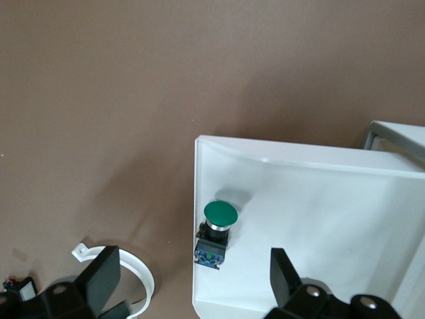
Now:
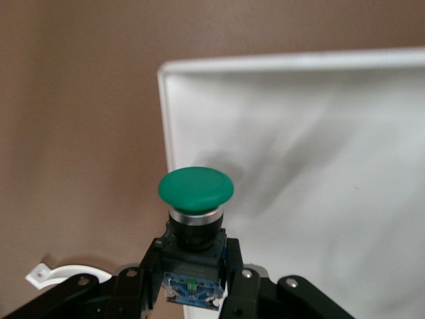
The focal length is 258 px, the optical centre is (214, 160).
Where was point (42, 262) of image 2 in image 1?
[82, 242]
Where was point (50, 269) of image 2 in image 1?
[88, 248]
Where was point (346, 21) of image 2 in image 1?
[312, 105]
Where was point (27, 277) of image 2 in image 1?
[73, 252]
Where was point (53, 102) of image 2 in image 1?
[109, 132]
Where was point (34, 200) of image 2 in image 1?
[83, 197]
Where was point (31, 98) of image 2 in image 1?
[93, 127]
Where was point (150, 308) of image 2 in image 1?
on the gripper
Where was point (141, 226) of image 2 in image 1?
[162, 222]
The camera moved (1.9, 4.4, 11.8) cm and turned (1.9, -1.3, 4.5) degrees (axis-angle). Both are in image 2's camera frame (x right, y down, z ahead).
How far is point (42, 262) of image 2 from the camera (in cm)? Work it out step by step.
Same point in image 1: (82, 242)
Lens distortion: small
With the camera's turn undone = (82, 242) rotated by (-1.9, 1.3, -4.5) degrees = (95, 260)
Parallax in x = 95 - 42 = 53 px
Pixels from centre = 95 - 214 = -119 px
Depth = (focal length * move right - pixels from centre * move ahead) / parallax = (258 * 1.9 - (-119) * 11.8) / 53 = (490.2 - (-1404.2)) / 53 = 1894.4 / 53 = 35.7 cm
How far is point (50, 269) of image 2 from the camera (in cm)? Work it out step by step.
Same point in image 1: (88, 248)
Lens distortion: small
With the camera's turn undone = (88, 248) rotated by (-1.9, 1.3, -4.5) degrees = (101, 266)
Parallax in x = 101 - 50 = 51 px
Pixels from centre = 101 - 214 = -113 px
Depth = (focal length * move right - pixels from centre * move ahead) / parallax = (258 * 1.9 - (-113) * 11.8) / 51 = (490.2 - (-1333.4)) / 51 = 1823.6 / 51 = 35.8 cm
